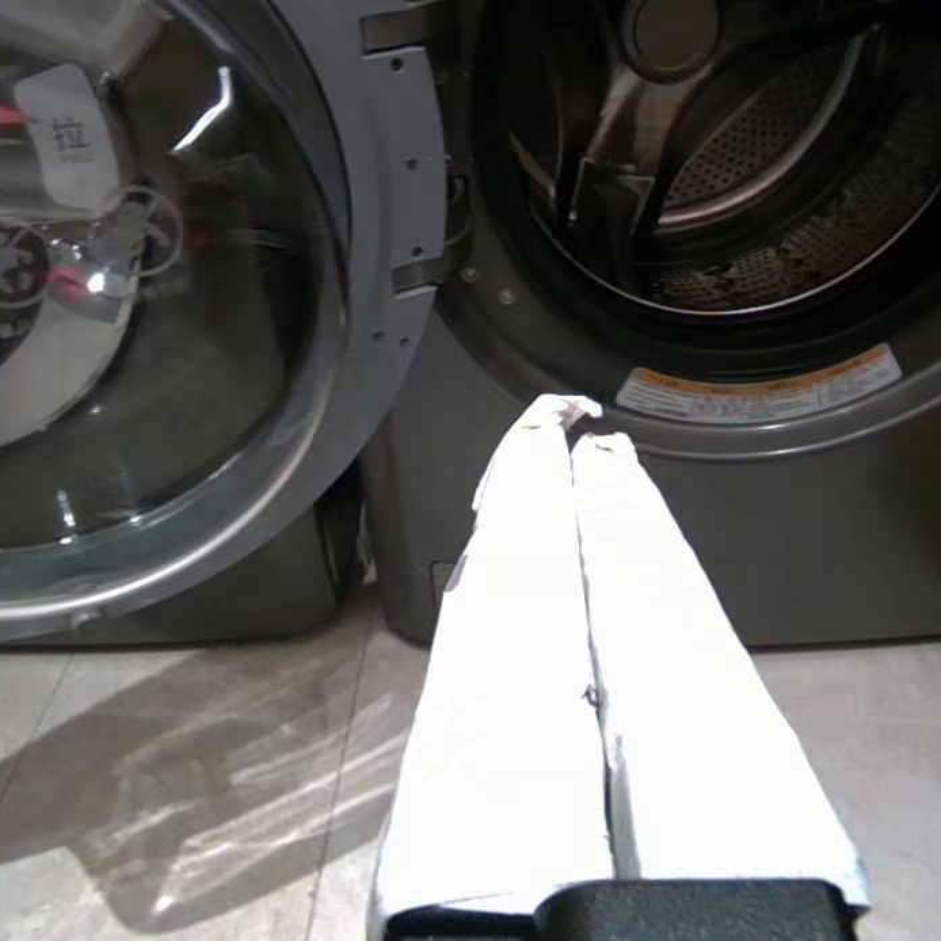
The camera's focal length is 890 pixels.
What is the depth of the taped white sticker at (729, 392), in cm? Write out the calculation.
Actual size: about 24.4 cm
Opposite edges: (617, 403), (902, 376)
Size in pixels = sqrt((902 - 617)^2 + (403 - 376)^2) = 286 px
Distance = focal length * actual size / size in pixels = 890 * 24.4 / 286 = 75.9 cm
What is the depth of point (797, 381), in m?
0.763
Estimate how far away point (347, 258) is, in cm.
57.3
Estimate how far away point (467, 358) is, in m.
0.714
